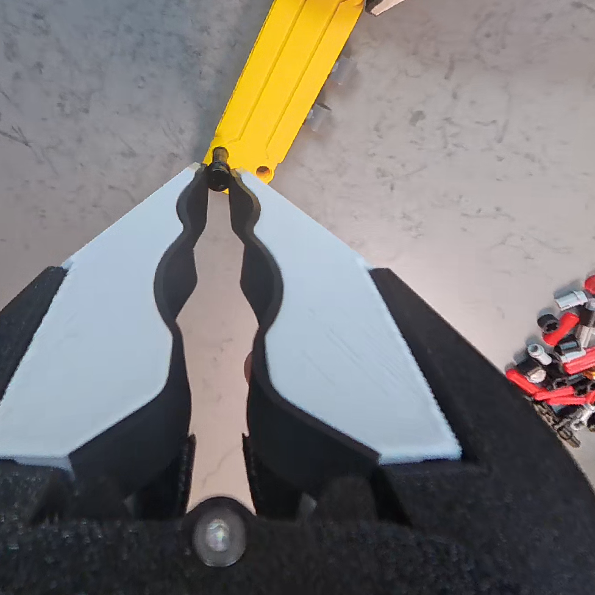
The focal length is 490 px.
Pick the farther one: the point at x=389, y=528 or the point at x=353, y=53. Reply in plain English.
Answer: The point at x=353, y=53 is further.
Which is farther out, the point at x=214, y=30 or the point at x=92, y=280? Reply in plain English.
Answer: The point at x=214, y=30 is more distant.
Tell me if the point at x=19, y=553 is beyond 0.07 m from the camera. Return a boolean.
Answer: false
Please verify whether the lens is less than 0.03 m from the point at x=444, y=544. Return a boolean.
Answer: false
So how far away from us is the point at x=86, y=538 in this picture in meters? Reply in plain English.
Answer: Its depth is about 0.053 m.
